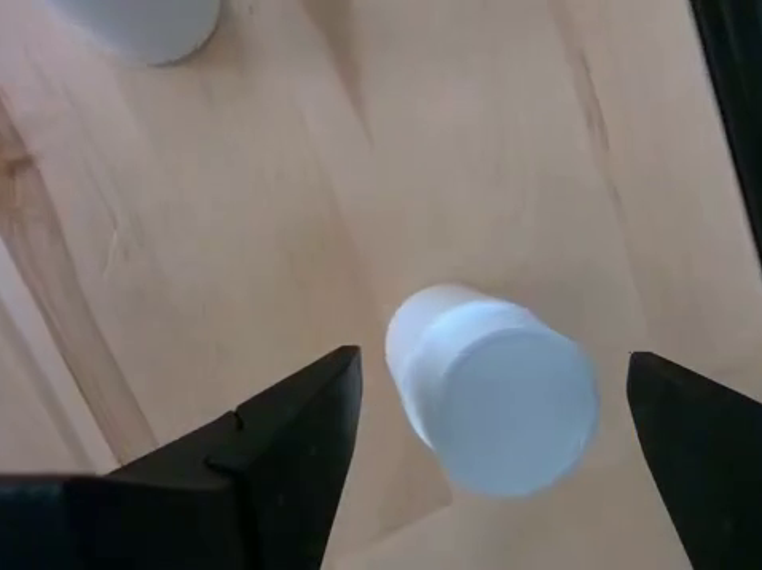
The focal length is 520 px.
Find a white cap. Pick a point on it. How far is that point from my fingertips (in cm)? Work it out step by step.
Where the fingertips would meet: pixel (504, 378), depth ≈ 11.0 cm
White cap: pixel (493, 376), depth ≈ 10.6 cm
Ahead = object depth - fingertip depth = 10.6 - 11.0 = -0.4 cm
Right of the fingertips ≈ -0.3 cm
Down from the fingertips ≈ -0.1 cm
Straight-line distance = √(ahead² + right² + down²) = √((-0.4)² + (-0.3)² + (-0.1)²) = 0.5 cm
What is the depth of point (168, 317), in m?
0.160
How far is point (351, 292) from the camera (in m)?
0.172
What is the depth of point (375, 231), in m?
0.172
